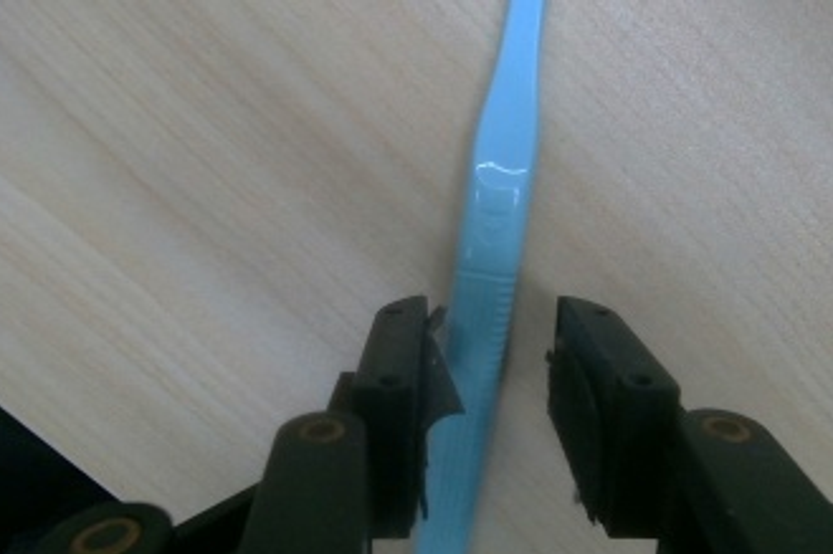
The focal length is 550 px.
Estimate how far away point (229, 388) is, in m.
0.139
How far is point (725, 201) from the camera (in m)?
0.114
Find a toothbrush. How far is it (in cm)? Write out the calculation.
Pixel: (494, 216)
Edge pixels: (453, 298), (513, 308)
Apparent span = sqrt((513 - 453)^2 + (308 - 298)^2) = 61 px
True span ≈ 1.3 cm
Depth = focal length * true span / apparent span = 550 * 1.3 / 61 = 11.7 cm
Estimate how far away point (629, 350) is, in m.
0.080
